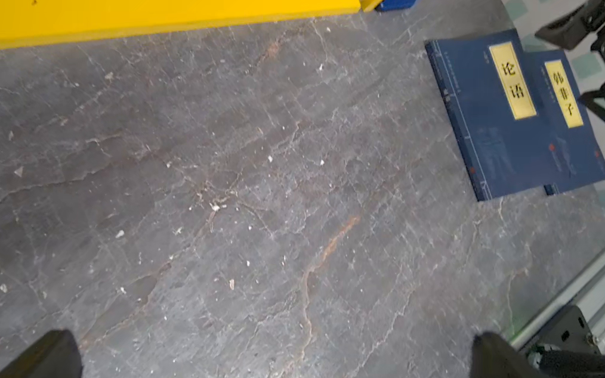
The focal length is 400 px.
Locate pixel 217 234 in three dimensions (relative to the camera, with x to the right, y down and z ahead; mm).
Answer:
(-66, 31, 310)

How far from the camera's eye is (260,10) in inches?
14.24

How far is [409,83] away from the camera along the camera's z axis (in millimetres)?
456

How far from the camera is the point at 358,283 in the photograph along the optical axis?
365 millimetres

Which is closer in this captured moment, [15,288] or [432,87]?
[15,288]

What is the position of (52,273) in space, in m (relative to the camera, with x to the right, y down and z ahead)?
(-0.159, 0.049, 0.251)

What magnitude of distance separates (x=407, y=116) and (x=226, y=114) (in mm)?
210

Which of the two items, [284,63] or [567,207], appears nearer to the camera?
[284,63]

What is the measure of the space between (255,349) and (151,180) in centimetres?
13.9

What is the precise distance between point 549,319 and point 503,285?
0.222 feet

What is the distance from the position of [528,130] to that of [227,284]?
0.408 m

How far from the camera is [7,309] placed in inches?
9.30

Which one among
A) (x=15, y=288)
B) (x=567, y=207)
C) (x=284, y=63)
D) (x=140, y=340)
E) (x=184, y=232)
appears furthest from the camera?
(x=567, y=207)

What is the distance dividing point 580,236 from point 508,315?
7.12 inches

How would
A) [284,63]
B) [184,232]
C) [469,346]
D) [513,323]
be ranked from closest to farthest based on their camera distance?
1. [184,232]
2. [284,63]
3. [469,346]
4. [513,323]

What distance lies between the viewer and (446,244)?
1.403 ft

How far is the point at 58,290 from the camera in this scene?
0.251 metres

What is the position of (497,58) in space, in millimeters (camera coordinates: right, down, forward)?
(241, -155, 504)

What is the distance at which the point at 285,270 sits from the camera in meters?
0.332

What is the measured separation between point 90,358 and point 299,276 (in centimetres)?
15.7

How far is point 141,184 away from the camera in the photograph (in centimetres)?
28.8

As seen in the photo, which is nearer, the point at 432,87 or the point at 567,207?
the point at 432,87

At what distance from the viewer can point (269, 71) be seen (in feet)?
1.193
